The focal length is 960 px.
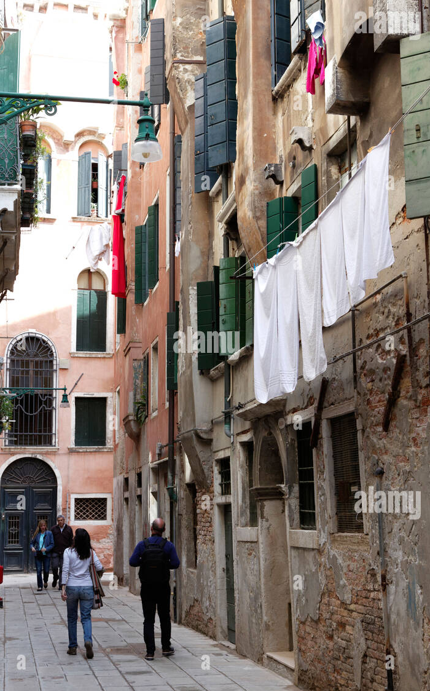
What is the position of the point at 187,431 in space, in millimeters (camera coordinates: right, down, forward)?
(-431, 1350, 15122)

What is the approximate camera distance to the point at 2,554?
29.6 metres

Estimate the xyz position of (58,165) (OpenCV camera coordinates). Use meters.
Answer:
(-5.32, -6.13, 32.85)

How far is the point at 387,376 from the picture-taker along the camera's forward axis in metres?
7.75

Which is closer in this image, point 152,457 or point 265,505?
point 265,505

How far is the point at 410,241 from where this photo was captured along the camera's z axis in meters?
7.40

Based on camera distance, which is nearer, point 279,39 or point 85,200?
point 279,39

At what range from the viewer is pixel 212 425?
48.4ft

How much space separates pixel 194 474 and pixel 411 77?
30.4 ft

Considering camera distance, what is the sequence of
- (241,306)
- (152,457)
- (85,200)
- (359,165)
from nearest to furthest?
(359,165)
(241,306)
(152,457)
(85,200)

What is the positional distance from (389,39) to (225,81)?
6.20m

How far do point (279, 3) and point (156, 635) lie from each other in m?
9.18

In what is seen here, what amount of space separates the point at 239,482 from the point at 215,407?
203 centimetres

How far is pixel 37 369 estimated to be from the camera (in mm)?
31564

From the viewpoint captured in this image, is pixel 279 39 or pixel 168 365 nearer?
pixel 279 39

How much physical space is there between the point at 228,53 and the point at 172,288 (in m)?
5.36

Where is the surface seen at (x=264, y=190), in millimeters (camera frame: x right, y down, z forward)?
(591, -1853, 11561)

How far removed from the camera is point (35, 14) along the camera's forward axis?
33.7 meters

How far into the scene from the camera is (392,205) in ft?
25.6

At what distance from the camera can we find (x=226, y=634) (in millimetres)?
13690

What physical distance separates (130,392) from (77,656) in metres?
10.8

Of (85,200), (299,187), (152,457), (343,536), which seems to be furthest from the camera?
(85,200)

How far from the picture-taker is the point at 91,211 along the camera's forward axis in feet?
108
